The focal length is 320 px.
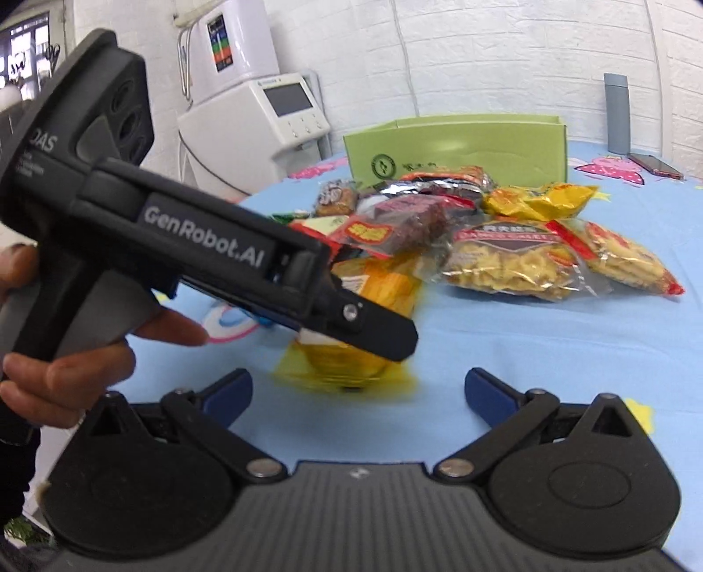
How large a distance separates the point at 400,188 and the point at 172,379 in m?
0.254

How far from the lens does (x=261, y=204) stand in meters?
0.550

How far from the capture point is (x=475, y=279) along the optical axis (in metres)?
0.198

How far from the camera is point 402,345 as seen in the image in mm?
133

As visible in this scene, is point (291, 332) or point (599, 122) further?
point (599, 122)

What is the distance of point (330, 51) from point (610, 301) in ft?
3.214

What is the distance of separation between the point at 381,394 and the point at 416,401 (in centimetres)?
1.9

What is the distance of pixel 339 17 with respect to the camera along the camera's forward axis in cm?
70.2

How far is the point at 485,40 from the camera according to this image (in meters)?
0.590

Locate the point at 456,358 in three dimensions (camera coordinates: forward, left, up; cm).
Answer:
(17.3, -5.2, -3.7)

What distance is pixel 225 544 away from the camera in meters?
0.035

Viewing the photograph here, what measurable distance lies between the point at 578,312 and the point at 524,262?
4.9 cm

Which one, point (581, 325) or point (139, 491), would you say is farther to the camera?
point (581, 325)

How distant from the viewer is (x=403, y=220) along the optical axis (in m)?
0.225

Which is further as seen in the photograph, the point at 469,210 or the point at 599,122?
the point at 599,122

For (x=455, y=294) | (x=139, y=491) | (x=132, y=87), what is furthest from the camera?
(x=455, y=294)

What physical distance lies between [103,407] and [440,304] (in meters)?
0.195

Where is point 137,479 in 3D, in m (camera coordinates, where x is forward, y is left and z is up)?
(0.042, 0.041, -0.034)

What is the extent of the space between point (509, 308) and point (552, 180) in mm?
207

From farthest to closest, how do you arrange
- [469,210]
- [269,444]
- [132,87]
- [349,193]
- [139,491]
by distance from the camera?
[349,193], [469,210], [269,444], [132,87], [139,491]

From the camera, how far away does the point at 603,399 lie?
0.250 ft

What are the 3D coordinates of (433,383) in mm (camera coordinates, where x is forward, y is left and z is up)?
(163, -37, -47)

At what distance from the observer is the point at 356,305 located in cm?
11.2
